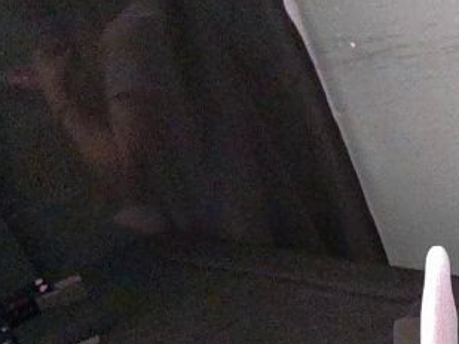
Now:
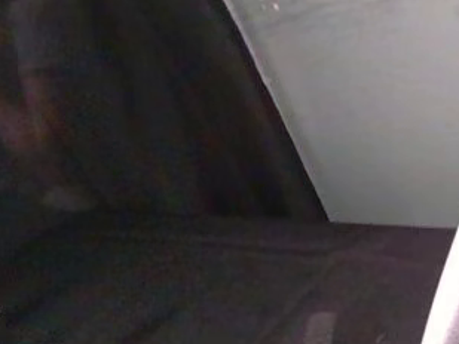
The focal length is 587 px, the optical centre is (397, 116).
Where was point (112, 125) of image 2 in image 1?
[186, 150]
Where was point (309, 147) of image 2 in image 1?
[373, 183]
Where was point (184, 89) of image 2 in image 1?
[257, 119]
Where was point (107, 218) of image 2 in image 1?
[178, 242]
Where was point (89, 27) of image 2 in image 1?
[174, 55]
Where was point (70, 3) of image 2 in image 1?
[158, 32]
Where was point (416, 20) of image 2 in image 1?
out of view
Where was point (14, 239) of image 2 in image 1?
[87, 255]
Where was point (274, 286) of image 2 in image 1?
[354, 332]
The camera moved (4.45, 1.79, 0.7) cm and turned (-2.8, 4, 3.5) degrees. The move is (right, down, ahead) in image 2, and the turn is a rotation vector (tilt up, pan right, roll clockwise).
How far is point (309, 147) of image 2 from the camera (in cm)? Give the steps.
Same point in image 1: (373, 183)
Lens distortion: small
Corrected for the turn = (373, 183) rotated by (2.8, -4, -3.5) degrees = (335, 157)
Disparity in x = 335 - 309 = 26 px
Pixels from centre = 335 - 397 = -62 px
Depth = (focal length * move right - pixels from centre * move ahead) / disparity = (587 * 4.45 - (-62) * 0.7) / 26 = (2612.15 - (-43.4)) / 26 = 2655.55 / 26 = 102.1 cm
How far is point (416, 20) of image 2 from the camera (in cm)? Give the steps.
Same point in image 1: out of view, so can't triangulate
Depth by eye ~ 77.8 cm
